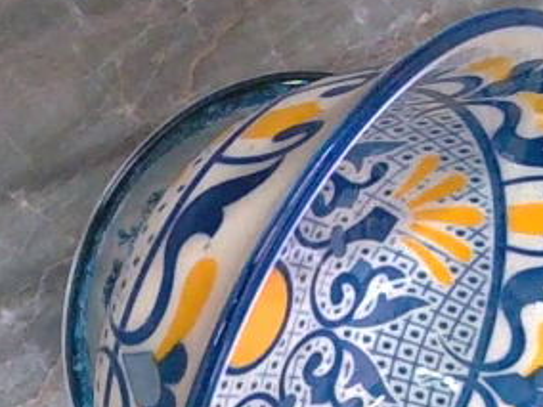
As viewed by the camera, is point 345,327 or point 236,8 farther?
point 236,8

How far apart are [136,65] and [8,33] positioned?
0.120 ft

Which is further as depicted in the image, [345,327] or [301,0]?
[301,0]

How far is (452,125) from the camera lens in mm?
148

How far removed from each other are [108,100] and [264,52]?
0.052m

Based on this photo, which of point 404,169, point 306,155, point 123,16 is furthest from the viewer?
point 123,16

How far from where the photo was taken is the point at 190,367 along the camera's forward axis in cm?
8.3

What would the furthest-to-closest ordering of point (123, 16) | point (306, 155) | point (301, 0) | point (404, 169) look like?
point (301, 0) > point (123, 16) > point (404, 169) > point (306, 155)

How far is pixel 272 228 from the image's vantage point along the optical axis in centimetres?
8.4

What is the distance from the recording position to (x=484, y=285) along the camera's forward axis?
6.64 inches

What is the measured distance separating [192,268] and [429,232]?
86mm

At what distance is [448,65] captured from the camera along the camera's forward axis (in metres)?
0.117

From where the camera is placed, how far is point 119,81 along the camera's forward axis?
211 mm

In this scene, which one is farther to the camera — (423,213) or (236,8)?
(236,8)

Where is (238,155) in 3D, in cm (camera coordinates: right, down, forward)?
(-0.5, -0.6, 10.2)

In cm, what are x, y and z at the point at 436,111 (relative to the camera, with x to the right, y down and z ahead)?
(3.0, -1.7, 14.4)

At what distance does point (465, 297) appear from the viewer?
0.557 ft

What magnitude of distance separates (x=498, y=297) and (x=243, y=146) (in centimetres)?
8.8

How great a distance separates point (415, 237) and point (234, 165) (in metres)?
0.077

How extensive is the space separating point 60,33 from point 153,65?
2.8 cm

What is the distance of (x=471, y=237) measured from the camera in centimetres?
16.6

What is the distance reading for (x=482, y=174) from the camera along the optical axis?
15.8cm

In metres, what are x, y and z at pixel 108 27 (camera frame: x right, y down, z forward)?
(-0.046, -0.049, 0.208)
